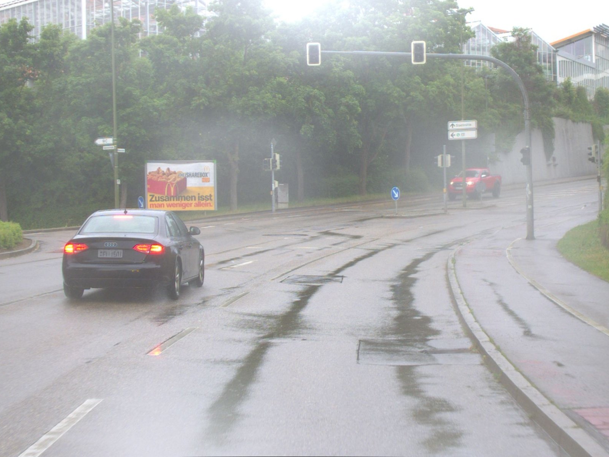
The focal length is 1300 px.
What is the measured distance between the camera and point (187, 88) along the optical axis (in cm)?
7196

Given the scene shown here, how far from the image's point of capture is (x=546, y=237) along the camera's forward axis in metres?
40.2

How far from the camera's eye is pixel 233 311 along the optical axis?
720 inches

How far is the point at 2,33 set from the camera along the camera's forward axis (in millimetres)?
67941

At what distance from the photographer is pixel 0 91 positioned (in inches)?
2590

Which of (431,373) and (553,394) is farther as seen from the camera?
(431,373)

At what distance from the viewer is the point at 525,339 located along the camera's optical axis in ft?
45.4

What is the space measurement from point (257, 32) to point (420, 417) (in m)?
61.1

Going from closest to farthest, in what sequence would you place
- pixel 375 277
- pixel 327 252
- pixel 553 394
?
pixel 553 394 < pixel 375 277 < pixel 327 252

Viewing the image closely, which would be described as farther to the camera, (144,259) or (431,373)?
(144,259)

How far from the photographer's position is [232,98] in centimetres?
6859

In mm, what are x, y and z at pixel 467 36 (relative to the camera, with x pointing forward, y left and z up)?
(79594, -9951, 11598)

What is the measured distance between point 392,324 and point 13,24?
179 ft

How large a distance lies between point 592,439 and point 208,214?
61.0 meters

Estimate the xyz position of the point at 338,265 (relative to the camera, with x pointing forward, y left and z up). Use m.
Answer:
(29.74, -0.78, -0.83)

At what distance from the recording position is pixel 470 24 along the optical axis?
80.1m

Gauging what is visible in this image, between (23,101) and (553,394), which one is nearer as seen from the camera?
(553,394)

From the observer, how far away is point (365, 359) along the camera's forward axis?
12.9 meters

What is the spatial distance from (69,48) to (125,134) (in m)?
13.9

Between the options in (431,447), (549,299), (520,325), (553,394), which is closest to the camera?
(431,447)

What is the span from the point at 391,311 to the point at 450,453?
10550 millimetres

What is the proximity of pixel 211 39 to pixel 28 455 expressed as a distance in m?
63.1

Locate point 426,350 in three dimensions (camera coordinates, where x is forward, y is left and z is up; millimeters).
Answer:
(13828, -1294, -1286)
